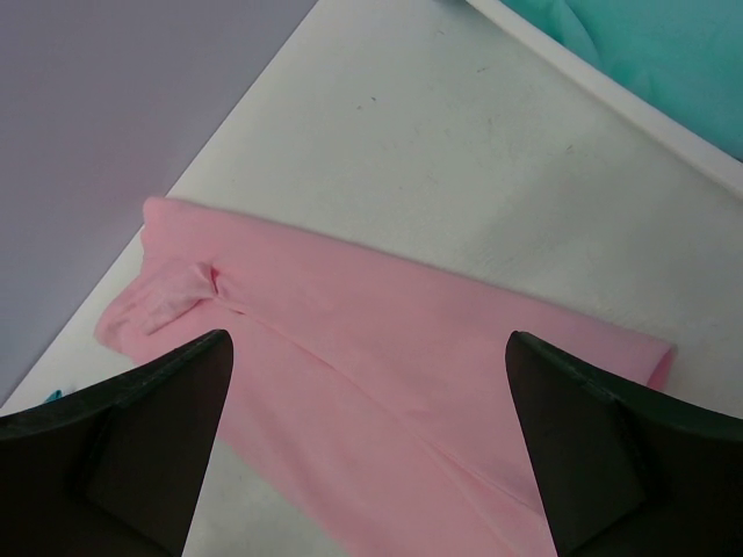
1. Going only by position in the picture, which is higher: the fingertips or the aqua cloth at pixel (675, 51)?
the aqua cloth at pixel (675, 51)
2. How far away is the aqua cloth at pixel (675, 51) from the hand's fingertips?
~22.2 centimetres
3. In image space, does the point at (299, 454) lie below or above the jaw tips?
below
